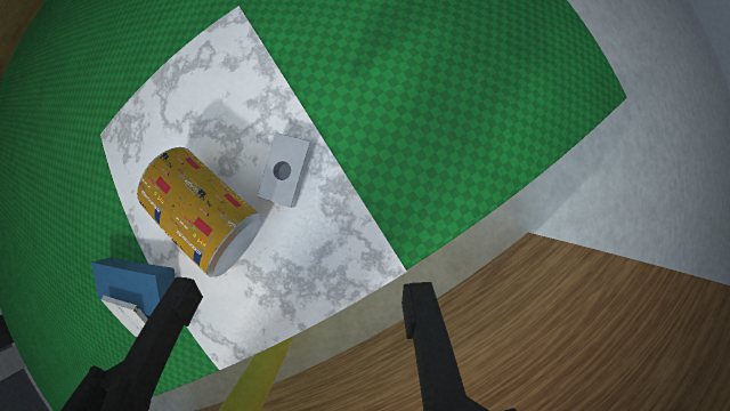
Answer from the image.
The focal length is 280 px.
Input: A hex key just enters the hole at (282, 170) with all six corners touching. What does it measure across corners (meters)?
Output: 0.02m
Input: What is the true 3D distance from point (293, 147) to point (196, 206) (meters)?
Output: 0.10m
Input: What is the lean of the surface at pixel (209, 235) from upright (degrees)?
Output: 77 degrees
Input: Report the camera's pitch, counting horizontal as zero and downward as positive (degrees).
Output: 87 degrees
